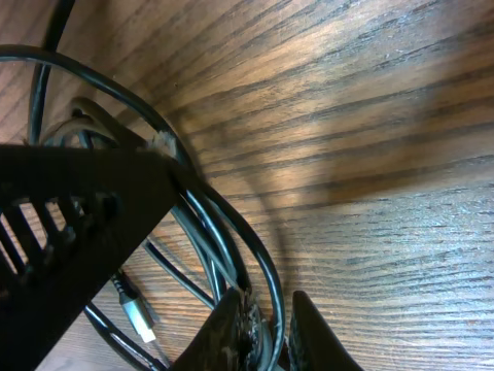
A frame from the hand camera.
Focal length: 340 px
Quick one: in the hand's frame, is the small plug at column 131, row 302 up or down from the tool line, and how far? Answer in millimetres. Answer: 69 millimetres down
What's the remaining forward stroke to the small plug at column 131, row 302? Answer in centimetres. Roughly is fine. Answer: 7 centimetres
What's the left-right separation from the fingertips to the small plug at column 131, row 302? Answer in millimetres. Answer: 82 millimetres left
